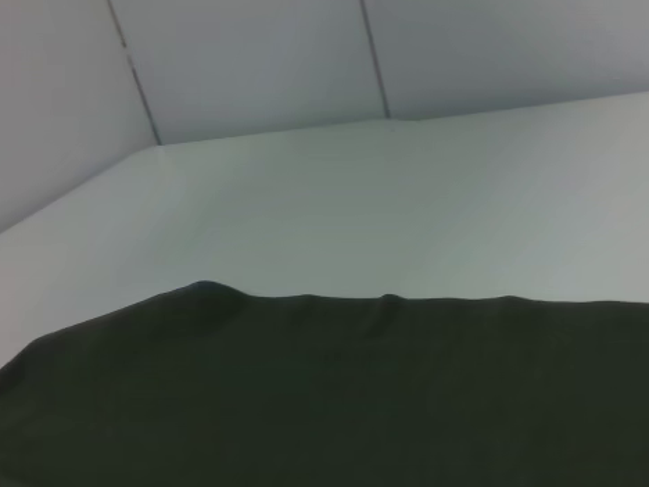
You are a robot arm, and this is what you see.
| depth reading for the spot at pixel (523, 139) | 0.84 meters |
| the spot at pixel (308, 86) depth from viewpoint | 1.06 meters |
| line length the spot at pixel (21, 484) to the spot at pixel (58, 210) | 0.61 meters |
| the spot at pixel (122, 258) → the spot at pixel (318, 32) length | 0.38 meters |
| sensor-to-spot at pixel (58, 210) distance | 1.05 meters |
